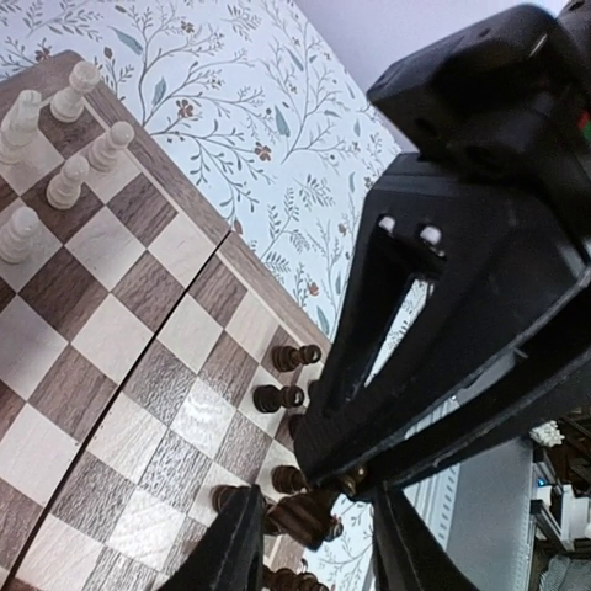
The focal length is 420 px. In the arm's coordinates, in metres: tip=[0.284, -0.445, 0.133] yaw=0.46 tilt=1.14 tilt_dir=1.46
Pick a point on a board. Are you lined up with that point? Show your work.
Board: pixel (89, 403)
Going straight down, the gripper lands at: (310, 501)
Offset right in the picture ≈ -0.024 m
Offset up in the picture ≈ 0.029 m
Picture right, in the arm's axes = (cos(yaw), sin(yaw)) = (cos(0.46), sin(0.46)) = (0.896, 0.444)
Picture up, in the arm's axes = (-sin(yaw), cos(yaw)) = (-0.444, 0.896)
Move = offset right * picture right + offset up * picture up = -0.024 * (0.896, 0.444) + 0.029 * (-0.444, 0.896) = (-0.034, 0.015) m
Target = tip + move = (0.284, -0.445) + (-0.034, 0.015) = (0.250, -0.430) m
Length of the move = sqrt((-0.034)^2 + 0.015^2) = 0.037 m
Lined up (within 0.02 m)? 0.037 >= 0.02, so no
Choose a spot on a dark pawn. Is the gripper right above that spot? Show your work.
Dark pawn: pixel (269, 397)
Going straight down, the gripper lands at: (310, 501)
Offset right in the picture ≈ 0.069 m, ignoring height (the point only appears left of the landing spot because of the viewpoint)
Offset up in the picture ≈ 0.047 m
Picture right, in the arm's axes = (cos(yaw), sin(yaw)) = (cos(0.46), sin(0.46)) = (0.896, 0.444)
Picture up, in the arm's axes = (-sin(yaw), cos(yaw)) = (-0.444, 0.896)
Move = offset right * picture right + offset up * picture up = 0.069 * (0.896, 0.444) + 0.047 * (-0.444, 0.896) = (0.041, 0.073) m
Target = tip + move = (0.284, -0.445) + (0.041, 0.073) = (0.325, -0.372) m
Length of the move = sqrt(0.041^2 + 0.073^2) = 0.084 m
Lined up (within 0.02 m)? 0.084 >= 0.02, so no
